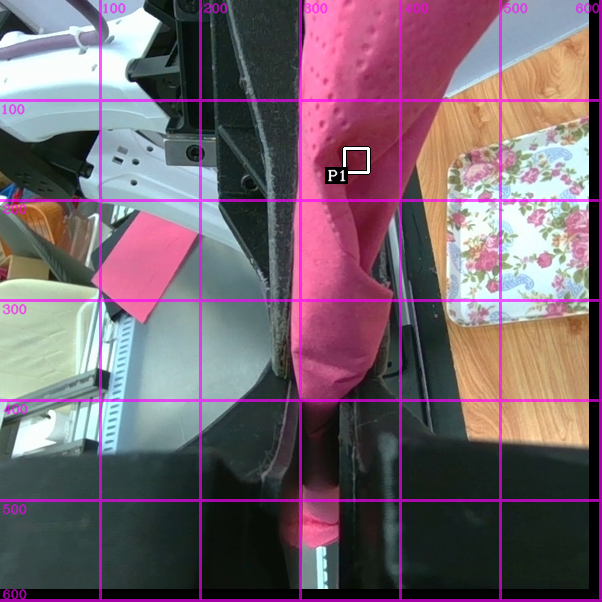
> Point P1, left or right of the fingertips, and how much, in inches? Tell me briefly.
Roughly 0.3 inches right.
